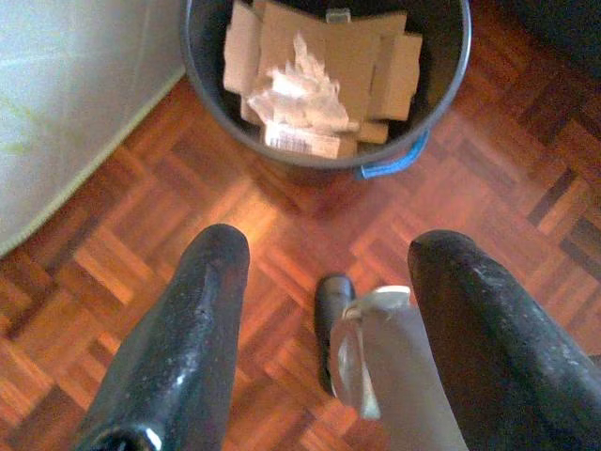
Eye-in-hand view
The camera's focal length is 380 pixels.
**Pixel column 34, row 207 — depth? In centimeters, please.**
The distance from the camera to pixel column 34, row 207 is 58.5 centimeters.

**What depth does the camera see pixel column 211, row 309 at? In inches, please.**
The range from the camera to pixel column 211, row 309 is 2.6 inches.

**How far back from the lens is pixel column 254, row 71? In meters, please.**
The camera is separated from pixel column 254, row 71 by 0.494 meters.

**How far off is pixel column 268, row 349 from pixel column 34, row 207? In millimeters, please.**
A straight line from pixel column 34, row 207 to pixel column 268, row 349 would be 442 millimeters long.

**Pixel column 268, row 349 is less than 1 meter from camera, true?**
Yes

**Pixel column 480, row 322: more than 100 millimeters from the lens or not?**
No

